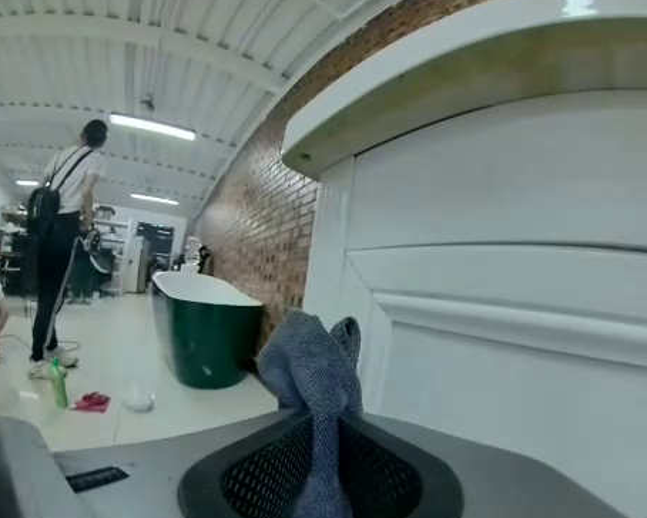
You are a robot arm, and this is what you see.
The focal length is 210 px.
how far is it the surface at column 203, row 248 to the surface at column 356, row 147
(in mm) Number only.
3639
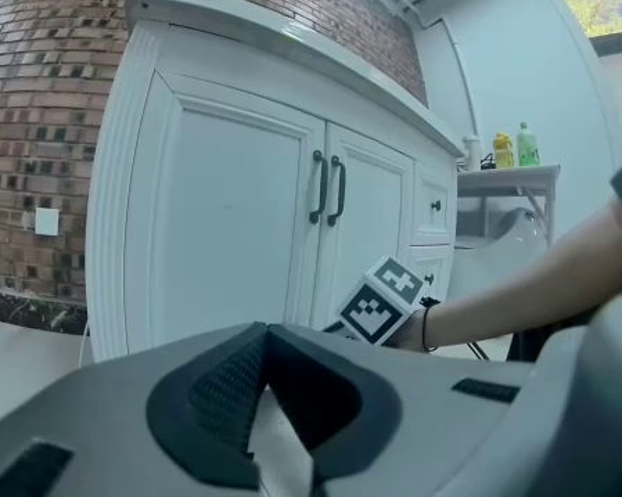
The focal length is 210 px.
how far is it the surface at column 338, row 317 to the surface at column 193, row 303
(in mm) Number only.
209
